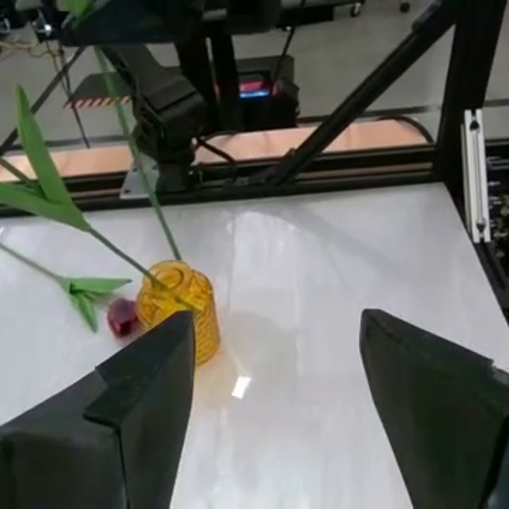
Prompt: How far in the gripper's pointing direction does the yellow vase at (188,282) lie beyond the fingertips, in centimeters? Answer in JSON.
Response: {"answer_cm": 28.8}

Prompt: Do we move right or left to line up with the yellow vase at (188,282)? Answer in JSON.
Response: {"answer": "left"}

